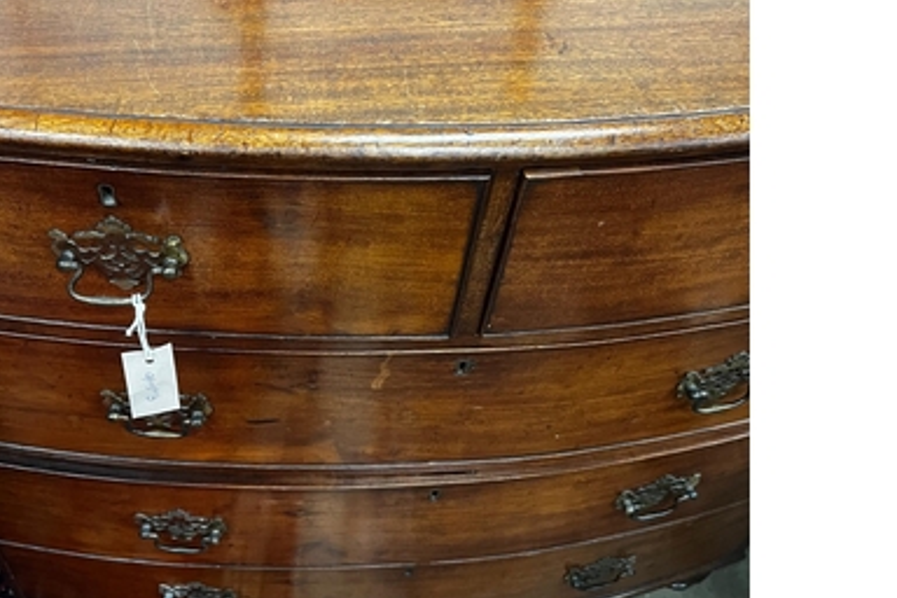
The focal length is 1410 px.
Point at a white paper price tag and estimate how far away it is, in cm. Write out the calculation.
Location: (150, 379)
Edges: (148, 349), (155, 414)
Apparent size = √((155 - 148)² + (414 - 349)²) = 65 px
Real size ≈ 5.9 cm
Depth = focal length × real size / apparent size = 1410 × 5.9 / 65 = 128.0 cm
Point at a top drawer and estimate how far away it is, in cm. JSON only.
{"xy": [211, 227], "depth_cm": 115.5}
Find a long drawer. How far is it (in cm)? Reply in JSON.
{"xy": [318, 395], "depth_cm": 133.4}
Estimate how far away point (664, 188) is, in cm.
114.6
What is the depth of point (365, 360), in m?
1.293
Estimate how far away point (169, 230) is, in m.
1.162
